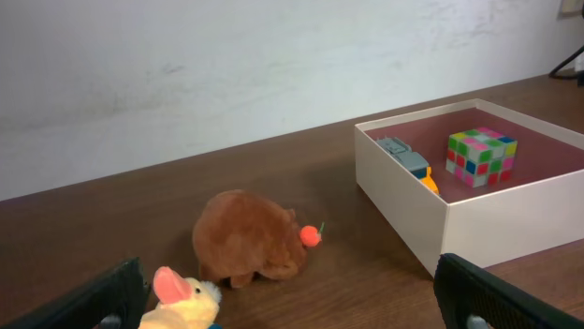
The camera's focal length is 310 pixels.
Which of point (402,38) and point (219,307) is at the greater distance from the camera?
point (402,38)
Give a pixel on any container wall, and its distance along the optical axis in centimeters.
(480,224), 25.6 cm
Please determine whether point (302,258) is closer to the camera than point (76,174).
yes
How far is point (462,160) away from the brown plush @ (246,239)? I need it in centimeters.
about 30.6 cm
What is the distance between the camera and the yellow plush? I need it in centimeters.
about 24.5 cm
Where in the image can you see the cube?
(480,156)
